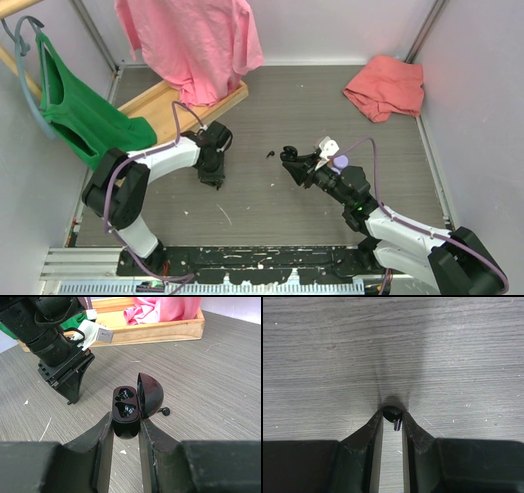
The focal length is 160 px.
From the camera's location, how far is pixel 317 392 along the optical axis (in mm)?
131

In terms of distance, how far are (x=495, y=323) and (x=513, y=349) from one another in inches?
1.08

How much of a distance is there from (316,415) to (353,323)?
3.60 inches

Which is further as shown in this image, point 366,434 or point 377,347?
point 377,347

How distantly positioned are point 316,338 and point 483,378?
5.10 inches

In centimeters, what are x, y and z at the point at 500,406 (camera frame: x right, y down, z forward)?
(10.2, 1.0, 15.1)

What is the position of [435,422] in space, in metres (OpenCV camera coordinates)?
(0.042, 0.027, 0.160)

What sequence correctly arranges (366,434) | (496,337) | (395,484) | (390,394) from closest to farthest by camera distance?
(366,434) → (496,337) → (390,394) → (395,484)

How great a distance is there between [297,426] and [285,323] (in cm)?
9.8

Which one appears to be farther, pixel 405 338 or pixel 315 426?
pixel 315 426

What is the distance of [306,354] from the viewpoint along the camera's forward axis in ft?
0.36

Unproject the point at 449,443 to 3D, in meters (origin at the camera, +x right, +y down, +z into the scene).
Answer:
(0.012, 0.010, 0.035)

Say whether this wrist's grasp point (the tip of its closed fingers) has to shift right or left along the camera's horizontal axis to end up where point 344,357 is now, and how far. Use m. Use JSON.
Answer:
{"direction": "left", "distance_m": 0.033}

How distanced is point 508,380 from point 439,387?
2.28 inches

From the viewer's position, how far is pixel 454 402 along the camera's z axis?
14.5cm

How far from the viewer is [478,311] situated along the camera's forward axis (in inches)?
3.88

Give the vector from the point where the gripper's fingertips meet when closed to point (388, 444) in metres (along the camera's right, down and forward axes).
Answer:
(-0.004, 0.038, 0.030)

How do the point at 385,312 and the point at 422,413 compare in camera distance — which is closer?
the point at 385,312

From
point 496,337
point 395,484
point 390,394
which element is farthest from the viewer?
point 395,484

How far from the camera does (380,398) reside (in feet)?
0.45

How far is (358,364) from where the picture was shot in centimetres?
11.8

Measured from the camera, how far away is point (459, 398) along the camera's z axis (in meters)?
0.14

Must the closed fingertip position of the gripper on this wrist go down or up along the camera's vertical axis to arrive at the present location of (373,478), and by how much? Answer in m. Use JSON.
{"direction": "down", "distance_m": 0.020}

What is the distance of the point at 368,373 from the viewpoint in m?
0.12

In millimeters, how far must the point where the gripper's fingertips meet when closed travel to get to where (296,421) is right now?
91

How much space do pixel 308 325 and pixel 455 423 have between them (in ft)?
0.50

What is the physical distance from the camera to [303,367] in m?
0.12
